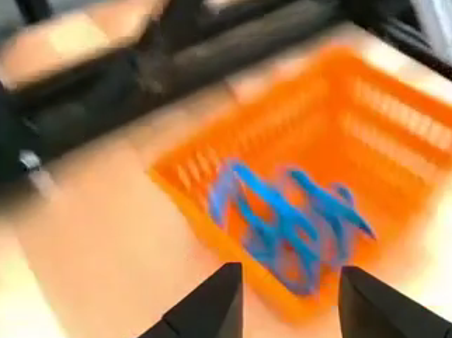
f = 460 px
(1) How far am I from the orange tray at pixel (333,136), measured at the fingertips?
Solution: 19.6 cm
